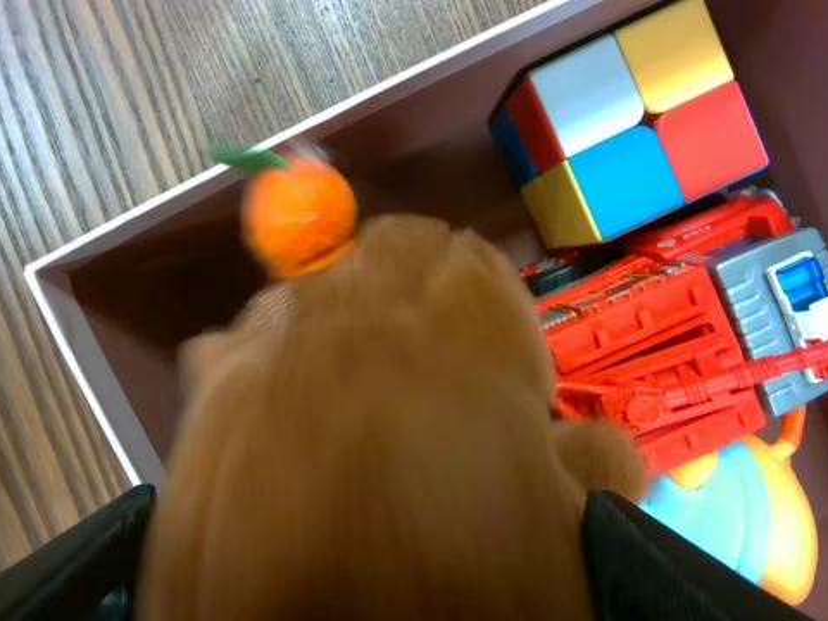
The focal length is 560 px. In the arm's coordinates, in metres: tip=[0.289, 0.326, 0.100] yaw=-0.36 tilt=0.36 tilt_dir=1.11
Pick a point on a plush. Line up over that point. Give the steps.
Plush: pixel (383, 482)
Going straight down, the gripper lands at: (374, 514)
Error right in the picture ≈ 0.001 m
Error up in the picture ≈ 0.010 m
Picture right, in the arm's axes = (cos(yaw), sin(yaw)) = (cos(-0.36), sin(-0.36)) = (0.936, -0.352)
Picture up, in the arm's axes = (-sin(yaw), cos(yaw)) = (0.352, 0.936)
Move = error right × picture right + error up × picture up = 0.001 × (0.936, -0.352) + 0.010 × (0.352, 0.936) = (0.004, 0.009) m
New position = tip + move = (0.289, 0.326) + (0.004, 0.009) = (0.293, 0.335) m
Length of the move = √(0.004² + 0.009²) = 0.010 m
Lined up to begin with (within 0.02 m)? 0.010 < 0.02, so yes
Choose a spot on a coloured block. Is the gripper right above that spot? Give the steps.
Coloured block: pixel (670, 45)
Going straight down, the gripper lands at: (374, 514)
Error right in the picture ≈ 0.079 m
Error up in the picture ≈ 0.101 m
Picture right, in the arm's axes = (cos(yaw), sin(yaw)) = (cos(-0.36), sin(-0.36)) = (0.936, -0.352)
Picture up, in the arm's axes = (-sin(yaw), cos(yaw)) = (0.352, 0.936)
Move = error right × picture right + error up × picture up = 0.079 × (0.936, -0.352) + 0.101 × (0.352, 0.936) = (0.109, 0.067) m
New position = tip + move = (0.289, 0.326) + (0.109, 0.067) = (0.398, 0.393) m
Length of the move = √(0.109² + 0.067²) = 0.128 m
Lined up (within 0.02 m)? 0.128 ≥ 0.02, so no
